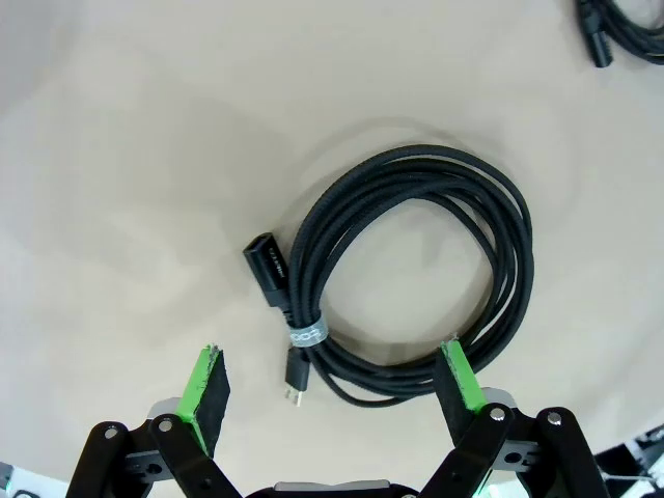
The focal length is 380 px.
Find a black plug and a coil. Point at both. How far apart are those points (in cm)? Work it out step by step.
Black plug: at (268, 268), depth ≈ 16.0 cm
Coil: at (516, 242), depth ≈ 17.5 cm
Offset across the image ≈ 12.1 cm
Depth offset = 17.5 − 16.0 = 1.5 cm
Distance = √(offset across the image² + depth offset²) = √(12.1² + 1.5²) = 12.2 cm
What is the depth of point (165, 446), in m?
0.082
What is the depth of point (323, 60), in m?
0.140
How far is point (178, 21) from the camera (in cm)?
12.3
